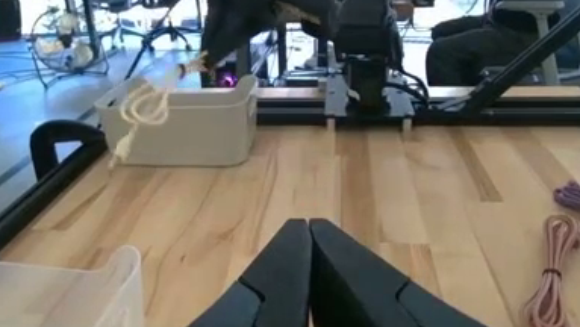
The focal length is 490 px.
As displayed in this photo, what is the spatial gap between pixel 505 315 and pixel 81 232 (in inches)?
15.49

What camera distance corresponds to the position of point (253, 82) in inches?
26.28

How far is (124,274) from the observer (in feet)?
1.068

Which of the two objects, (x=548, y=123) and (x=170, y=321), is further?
(x=548, y=123)

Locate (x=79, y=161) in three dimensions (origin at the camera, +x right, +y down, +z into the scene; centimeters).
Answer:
(-27.1, -0.3, 61.6)

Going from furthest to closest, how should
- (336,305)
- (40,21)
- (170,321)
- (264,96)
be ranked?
(40,21) → (264,96) → (170,321) → (336,305)

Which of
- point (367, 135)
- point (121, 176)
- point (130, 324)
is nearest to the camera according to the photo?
point (130, 324)

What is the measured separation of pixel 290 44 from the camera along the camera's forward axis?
3.004 m

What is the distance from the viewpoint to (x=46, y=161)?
63.9 cm

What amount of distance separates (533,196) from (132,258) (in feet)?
1.383

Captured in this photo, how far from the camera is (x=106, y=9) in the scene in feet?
11.827

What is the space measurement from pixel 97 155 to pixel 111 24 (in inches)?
138.87

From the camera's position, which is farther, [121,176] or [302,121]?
[302,121]

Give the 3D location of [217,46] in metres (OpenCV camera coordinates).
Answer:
(-0.069, -0.110, 0.459)

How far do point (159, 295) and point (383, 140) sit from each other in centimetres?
39.1

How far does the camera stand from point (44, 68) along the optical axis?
12.703 feet

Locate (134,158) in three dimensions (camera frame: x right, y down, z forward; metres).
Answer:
(-0.198, -0.007, 0.613)

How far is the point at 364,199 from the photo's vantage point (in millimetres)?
536

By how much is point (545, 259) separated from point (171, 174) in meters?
0.410

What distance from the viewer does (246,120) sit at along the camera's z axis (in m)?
0.596

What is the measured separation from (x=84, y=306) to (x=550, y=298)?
0.355 metres

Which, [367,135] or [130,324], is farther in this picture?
[367,135]

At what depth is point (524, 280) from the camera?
0.409 meters
